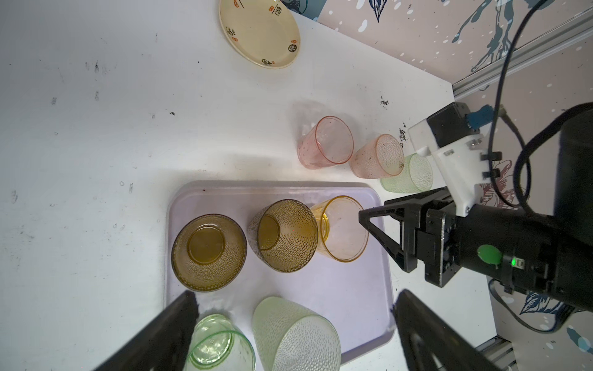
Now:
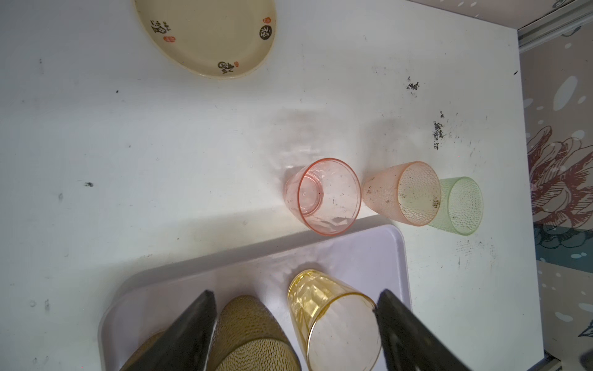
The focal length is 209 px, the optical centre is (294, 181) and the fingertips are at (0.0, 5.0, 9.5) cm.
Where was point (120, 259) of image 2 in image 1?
[184, 168]
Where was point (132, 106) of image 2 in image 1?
[206, 72]
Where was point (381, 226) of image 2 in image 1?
[363, 188]
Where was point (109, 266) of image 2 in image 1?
[176, 170]
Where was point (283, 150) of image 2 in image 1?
[299, 123]
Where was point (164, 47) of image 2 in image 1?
[232, 42]
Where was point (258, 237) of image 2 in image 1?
[278, 177]
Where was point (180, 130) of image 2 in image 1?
[234, 94]
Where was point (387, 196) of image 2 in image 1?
[369, 155]
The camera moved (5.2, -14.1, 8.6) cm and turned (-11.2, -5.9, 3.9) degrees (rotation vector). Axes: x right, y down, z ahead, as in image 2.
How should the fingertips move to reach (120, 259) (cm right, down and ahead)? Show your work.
In image 1: (184, 168)
Lens distortion: small
Without the rotation = (184, 168) rotated by (11.2, 5.9, -3.9) degrees = (206, 134)
Parallax in y = 134 - 259 = -125 px
Pixels from centre = 134 - 181 = -47 px
Depth = (focal length * move down - pixels from centre * move ahead) / parallax = (209 * (-14.1) - (-47) * 8.6) / (-125) = (-2946.9 - (-404.2)) / (-125) = -2542.7 / (-125) = 20.3 cm
Right of the camera: about -17.0 cm
Down from the camera: about 7.2 cm
Offset = (right, down, depth) - fingertips = (-17.0, 7.2, 20.3) - (0.0, 5.0, 9.5) = (-17.0, 2.2, 10.8) cm
Between the fingers? no
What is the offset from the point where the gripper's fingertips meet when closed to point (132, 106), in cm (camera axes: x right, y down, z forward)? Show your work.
In image 1: (206, 72)
Lens distortion: small
Without the rotation = (206, 72) rotated by (11.2, 5.9, -3.9) degrees = (212, 26)
Parallax in x = 212 - 132 = 80 px
Pixels from centre = 212 - 294 = -82 px
Depth = (focal length * move right - pixels from centre * move ahead) / parallax = (209 * 5.2 - (-82) * 8.6) / 80 = (1086.8 - (-705.2)) / 80 = 1792 / 80 = 22.4 cm
Right of the camera: about -17.5 cm
Down from the camera: about -7.6 cm
Offset = (right, down, depth) - fingertips = (-17.5, -7.6, 22.4) - (0.0, 5.0, 9.5) = (-17.5, -12.6, 12.9) cm
Between the fingers? no
